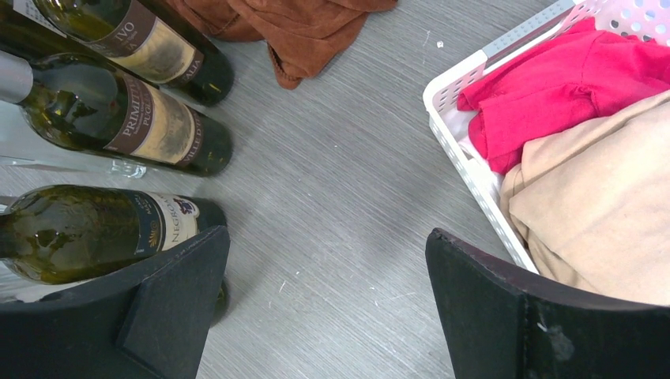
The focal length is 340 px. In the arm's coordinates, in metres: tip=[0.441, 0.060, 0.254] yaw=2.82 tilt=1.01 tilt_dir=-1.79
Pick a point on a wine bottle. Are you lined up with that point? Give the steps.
Wine bottle: pixel (80, 230)
Spot straight below the gripper: (364, 236)
Error right in the image ≈ -0.183 m
Error up in the image ≈ 0.003 m
Image right, in the arm's axes = (cos(yaw), sin(yaw)) = (cos(2.82), sin(2.82)) = (-0.949, 0.316)
Image up, in the arm's axes = (-sin(yaw), cos(yaw)) = (-0.316, -0.949)
Move = error right * image right + error up * image up = -0.183 * (-0.949, 0.316) + 0.003 * (-0.316, -0.949) = (0.173, -0.061) m
Goal = tip + move = (0.441, 0.060) + (0.173, -0.061) = (0.614, -0.001) m
Distance to move = sqrt(0.173^2 + (-0.061)^2) = 0.183 m
Lined up (within 0.02 m)? 0.183 >= 0.02, so no
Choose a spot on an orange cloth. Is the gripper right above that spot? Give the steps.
Orange cloth: pixel (308, 28)
Spot straight below the gripper: (364, 236)
Error right in the image ≈ -0.056 m
Error up in the image ≈ 0.234 m
Image right, in the arm's axes = (cos(yaw), sin(yaw)) = (cos(2.82), sin(2.82)) = (-0.949, 0.316)
Image up, in the arm's axes = (-sin(yaw), cos(yaw)) = (-0.316, -0.949)
Move = error right * image right + error up * image up = -0.056 * (-0.949, 0.316) + 0.234 * (-0.316, -0.949) = (-0.021, -0.240) m
Goal = tip + move = (0.441, 0.060) + (-0.021, -0.240) = (0.420, -0.180) m
Distance to move = sqrt((-0.021)^2 + (-0.240)^2) = 0.241 m
Lined up (within 0.02 m)? 0.241 >= 0.02, so no
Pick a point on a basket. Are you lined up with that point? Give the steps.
Basket: pixel (638, 17)
Spot straight below the gripper: (364, 236)
Error right in the image ≈ 0.244 m
Error up in the image ≈ 0.183 m
Image right, in the arm's axes = (cos(yaw), sin(yaw)) = (cos(2.82), sin(2.82)) = (-0.949, 0.316)
Image up, in the arm's axes = (-sin(yaw), cos(yaw)) = (-0.316, -0.949)
Move = error right * image right + error up * image up = 0.244 * (-0.949, 0.316) + 0.183 * (-0.316, -0.949) = (-0.289, -0.097) m
Goal = tip + move = (0.441, 0.060) + (-0.289, -0.097) = (0.152, -0.037) m
Distance to move = sqrt((-0.289)^2 + (-0.097)^2) = 0.305 m
Lined up (within 0.02 m)? 0.305 >= 0.02, so no
